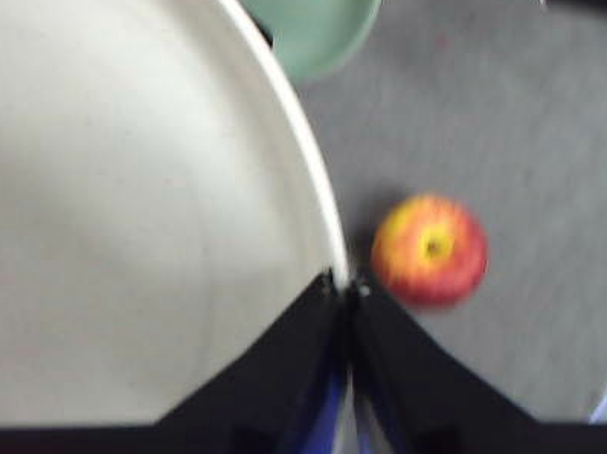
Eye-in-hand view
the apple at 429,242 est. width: 7 cm
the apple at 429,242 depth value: 43 cm
